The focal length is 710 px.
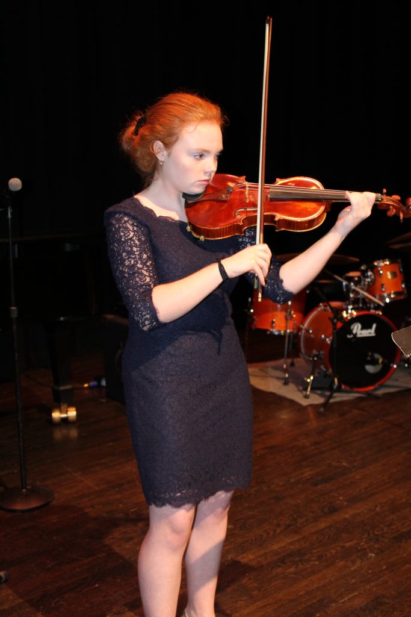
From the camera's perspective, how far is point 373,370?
4531 mm

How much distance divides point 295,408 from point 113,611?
215 centimetres

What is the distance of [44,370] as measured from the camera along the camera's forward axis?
201 inches

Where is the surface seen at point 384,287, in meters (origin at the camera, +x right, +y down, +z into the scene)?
(1.14, -0.13, 4.55)

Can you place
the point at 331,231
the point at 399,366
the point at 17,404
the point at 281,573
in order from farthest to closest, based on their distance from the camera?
the point at 399,366 → the point at 17,404 → the point at 281,573 → the point at 331,231

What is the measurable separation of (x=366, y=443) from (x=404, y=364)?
166 centimetres

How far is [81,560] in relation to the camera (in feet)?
8.59

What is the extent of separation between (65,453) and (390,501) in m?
1.60

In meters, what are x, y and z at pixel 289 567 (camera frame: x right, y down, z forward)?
(0.30, 0.93, 2.56)

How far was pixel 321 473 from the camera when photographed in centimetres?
335

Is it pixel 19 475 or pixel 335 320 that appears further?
pixel 335 320

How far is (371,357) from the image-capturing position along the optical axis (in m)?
4.52

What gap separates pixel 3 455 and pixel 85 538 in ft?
3.25

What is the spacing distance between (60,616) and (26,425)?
71.9 inches

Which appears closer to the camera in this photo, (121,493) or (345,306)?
(121,493)

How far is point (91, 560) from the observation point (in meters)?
2.62

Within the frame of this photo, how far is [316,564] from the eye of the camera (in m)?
2.58

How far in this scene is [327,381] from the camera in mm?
4852

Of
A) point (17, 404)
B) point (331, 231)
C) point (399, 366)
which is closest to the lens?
point (331, 231)

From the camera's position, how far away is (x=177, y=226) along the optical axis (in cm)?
186

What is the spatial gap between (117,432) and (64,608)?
1572 mm

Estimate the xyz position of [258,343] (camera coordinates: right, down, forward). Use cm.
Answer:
(43, 29, 582)
